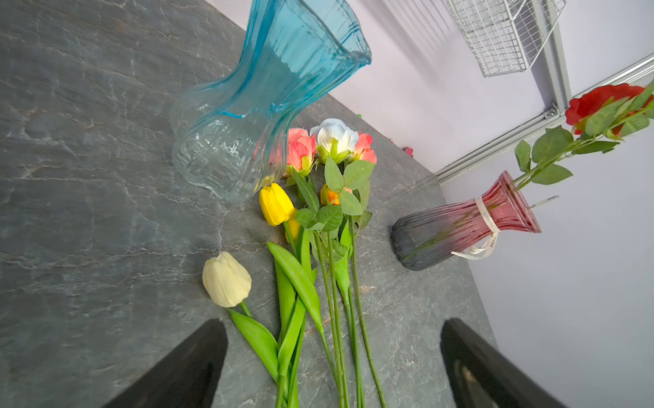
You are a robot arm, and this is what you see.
With the camera turning rightward, would whatever is at the centre of the current view leave the shot earlier or later than the maroon vase at (437, 231)?
Earlier.
If the gripper traveled in a straight line from the camera to each object, which trip would be shorter, the maroon vase at (437, 231) or the yellow tulip at (278, 208)?
The yellow tulip.
If a cover slid in from the right edge of the image, would the maroon vase at (437, 231) be hidden after or before the teal-blue vase at (305, 47)?
Before.
In a re-render with exponential distance fog, which would show stronger contrast, the maroon vase at (437, 231) or the yellow tulip at (278, 208)?
The yellow tulip.
